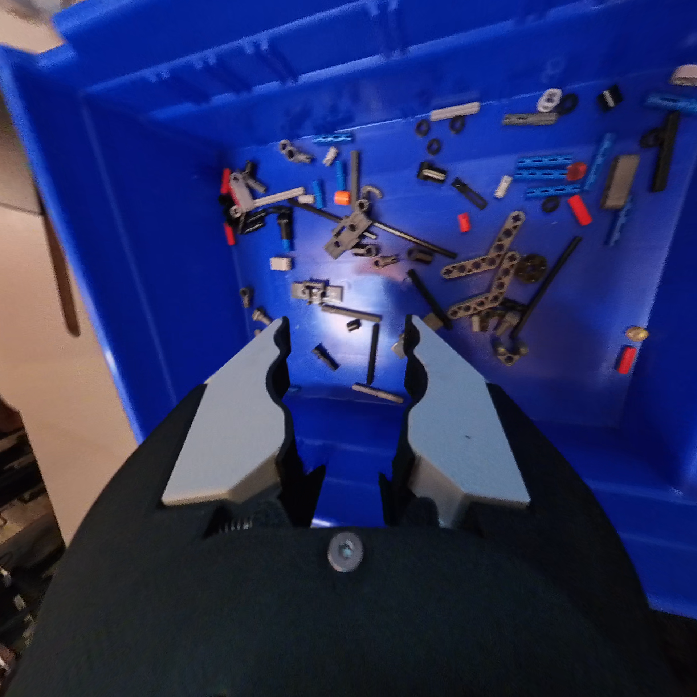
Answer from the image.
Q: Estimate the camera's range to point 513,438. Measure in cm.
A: Approx. 7.3 centimeters.
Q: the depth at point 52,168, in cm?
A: Approx. 12.4 centimeters.
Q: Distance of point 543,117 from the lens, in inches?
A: Approx. 5.6 inches.
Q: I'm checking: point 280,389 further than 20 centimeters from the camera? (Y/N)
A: N.
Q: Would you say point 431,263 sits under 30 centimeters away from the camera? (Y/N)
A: Y.
